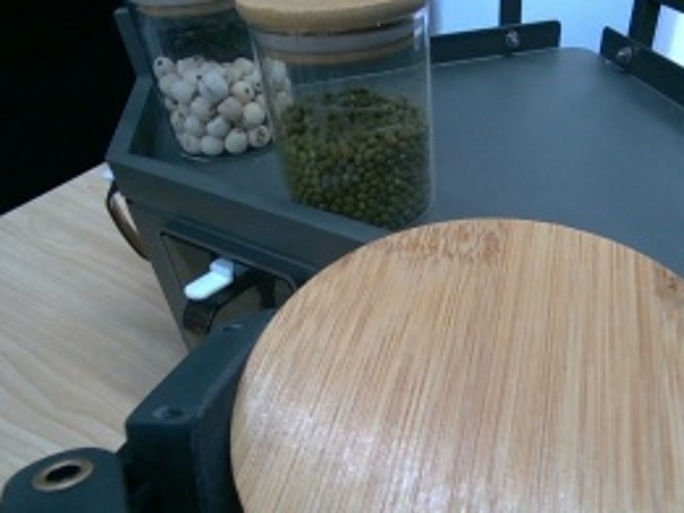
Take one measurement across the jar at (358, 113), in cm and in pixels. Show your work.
Physical size: about 5.8 cm
Opposite edges: (270, 116), (427, 111)
Apparent size = sqrt((427 - 270)^2 + (116 - 111)^2) = 157 px
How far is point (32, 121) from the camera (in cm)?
112.6
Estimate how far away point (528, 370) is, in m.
0.068
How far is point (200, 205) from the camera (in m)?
0.236
